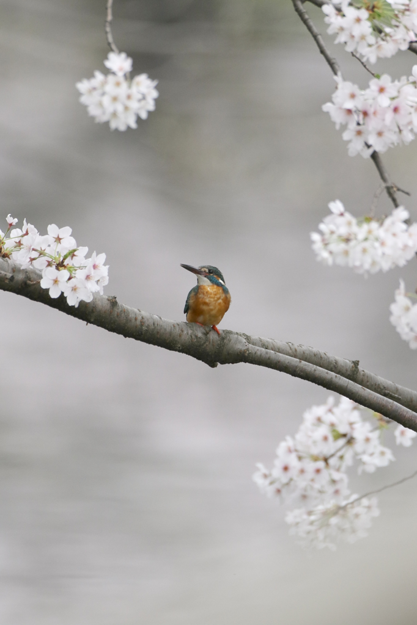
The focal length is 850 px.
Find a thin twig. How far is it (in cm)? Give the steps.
Position in the image: (385, 178)
Edge pixels: (373, 151), (397, 206)
Apparent span = sqrt((397 - 373)**2 + (206 - 151)**2) = 60 px
Real span ~ 6.2 cm
Distance from the camera = focal length * real span / apparent span = 850 * 6.2 / 60 = 87.8 cm
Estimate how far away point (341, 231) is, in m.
0.977
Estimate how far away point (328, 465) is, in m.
1.234
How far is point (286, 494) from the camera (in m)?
1.279
